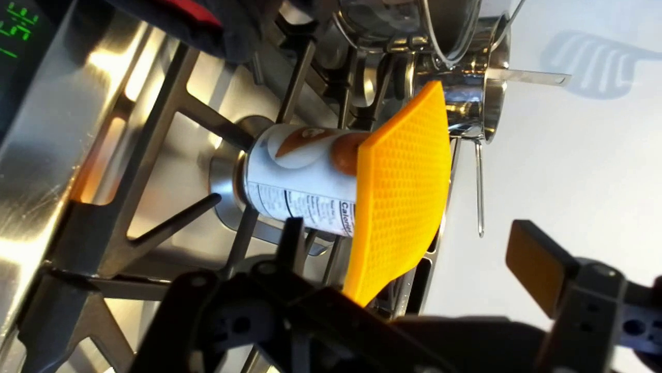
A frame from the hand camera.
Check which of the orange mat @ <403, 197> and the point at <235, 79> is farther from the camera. the point at <235, 79>
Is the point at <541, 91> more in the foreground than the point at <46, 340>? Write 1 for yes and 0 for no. 0
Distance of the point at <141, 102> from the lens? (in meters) 0.211 m
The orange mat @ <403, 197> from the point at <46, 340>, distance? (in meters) 0.190 m
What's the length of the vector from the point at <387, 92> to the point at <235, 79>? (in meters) 0.227 m
